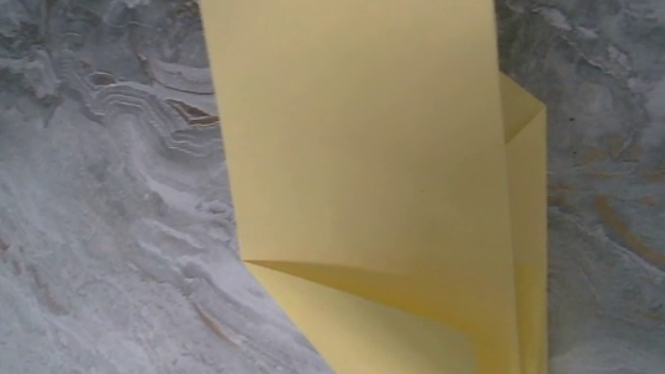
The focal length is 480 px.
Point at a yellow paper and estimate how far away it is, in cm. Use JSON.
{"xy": [353, 54], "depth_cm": 14.3}
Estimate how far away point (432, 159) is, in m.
0.133
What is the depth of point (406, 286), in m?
0.141
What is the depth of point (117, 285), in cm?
20.8
